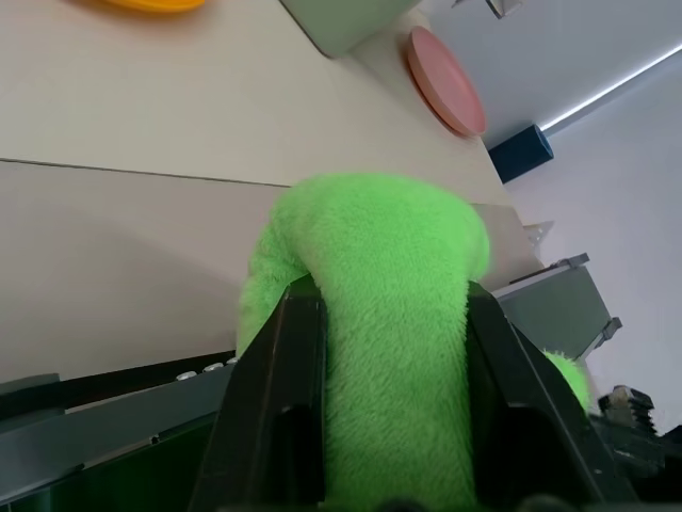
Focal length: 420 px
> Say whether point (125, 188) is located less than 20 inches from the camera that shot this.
yes
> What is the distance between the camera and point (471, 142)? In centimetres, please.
around 68.4 centimetres
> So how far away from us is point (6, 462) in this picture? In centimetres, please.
around 9.4 centimetres
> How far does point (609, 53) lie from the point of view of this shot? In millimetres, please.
around 909 millimetres
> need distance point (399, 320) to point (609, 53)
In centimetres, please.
around 111.6 centimetres
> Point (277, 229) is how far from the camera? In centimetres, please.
around 10.7 centimetres
